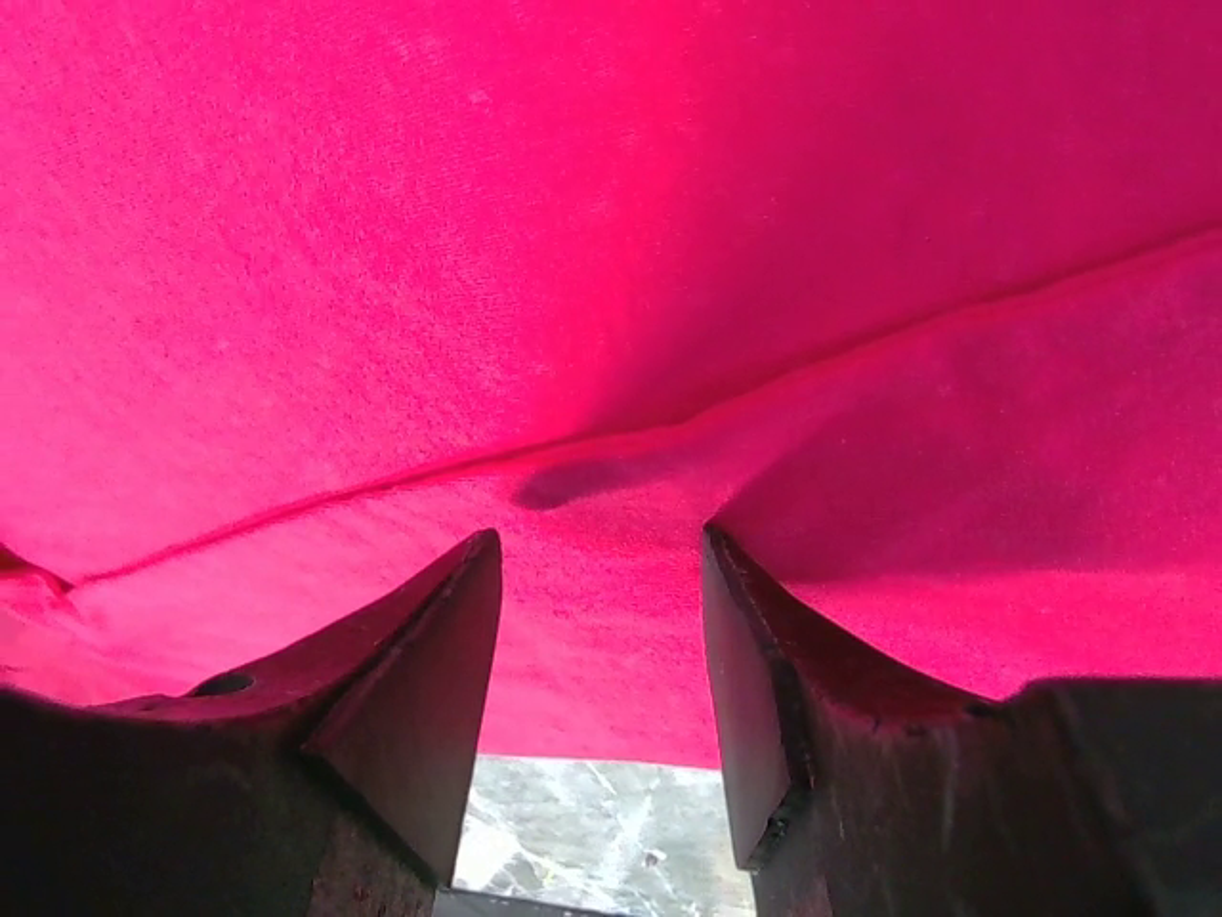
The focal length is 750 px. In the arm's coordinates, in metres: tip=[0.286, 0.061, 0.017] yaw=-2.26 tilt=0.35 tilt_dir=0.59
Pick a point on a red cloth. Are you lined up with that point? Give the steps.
Red cloth: at (842, 277)
Where the gripper would land: (608, 529)
Offset right in the image ≈ 0.034 m
Offset up in the image ≈ 0.064 m
Image right, in the arm's axes = (cos(yaw), sin(yaw)) = (cos(-2.26), sin(-2.26)) = (-0.636, -0.772)
Image up, in the arm's axes = (-sin(yaw), cos(yaw)) = (0.772, -0.636)
Move = offset right * image right + offset up * image up = 0.034 * (-0.636, -0.772) + 0.064 * (0.772, -0.636) = (0.028, -0.067) m
Target = tip + move = (0.286, 0.061) + (0.028, -0.067) = (0.314, -0.006) m
Distance to move = sqrt(0.028^2 + (-0.067)^2) = 0.073 m
Lined up (within 0.02 m)? 0.073 >= 0.02, so no
